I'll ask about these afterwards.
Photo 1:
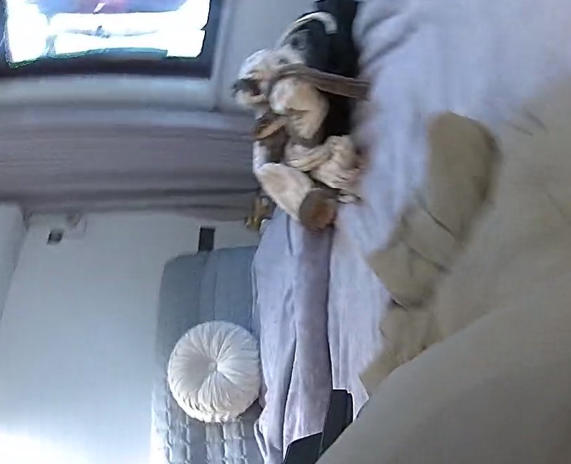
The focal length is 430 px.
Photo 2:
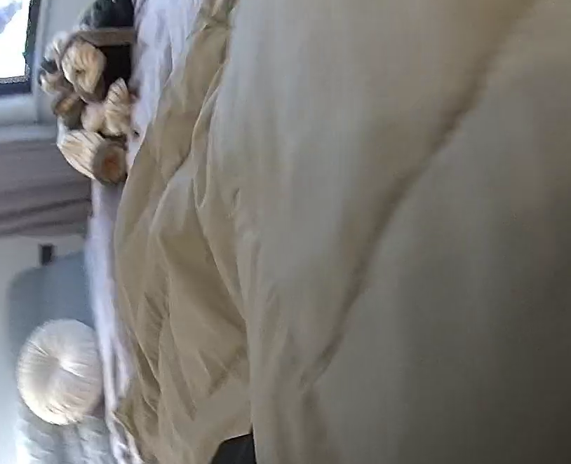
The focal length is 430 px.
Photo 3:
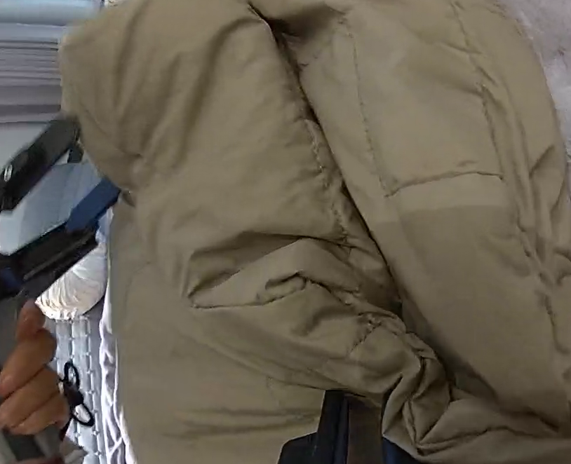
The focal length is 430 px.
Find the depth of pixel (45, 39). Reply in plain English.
In this image, the depth of pixel (45, 39) is roughly 1.71 m.
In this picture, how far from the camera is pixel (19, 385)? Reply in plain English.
The distance between the lens and pixel (19, 385) is 0.20 m.
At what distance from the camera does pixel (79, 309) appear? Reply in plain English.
By my estimate, pixel (79, 309) is 1.45 m from the camera.
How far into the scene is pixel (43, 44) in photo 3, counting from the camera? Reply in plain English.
By my estimate, pixel (43, 44) in photo 3 is 1.72 m from the camera.
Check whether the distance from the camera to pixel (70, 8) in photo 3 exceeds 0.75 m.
yes
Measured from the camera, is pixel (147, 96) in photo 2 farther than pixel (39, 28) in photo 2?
no
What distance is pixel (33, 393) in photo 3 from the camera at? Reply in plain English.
The scene depth at pixel (33, 393) in photo 3 is 0.21 m.
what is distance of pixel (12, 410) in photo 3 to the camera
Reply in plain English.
From where the picture was taken, pixel (12, 410) in photo 3 is about 0.20 m away.
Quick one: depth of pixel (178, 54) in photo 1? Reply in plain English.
Along the camera's viewing axis, pixel (178, 54) in photo 1 is 2.00 m out.
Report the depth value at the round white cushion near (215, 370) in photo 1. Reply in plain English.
Measured from the camera, the round white cushion near (215, 370) in photo 1 is 1.49 m away.
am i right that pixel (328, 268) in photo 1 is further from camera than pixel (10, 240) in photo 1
no
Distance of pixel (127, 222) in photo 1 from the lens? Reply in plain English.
From the lens, pixel (127, 222) in photo 1 is about 2.37 m away.
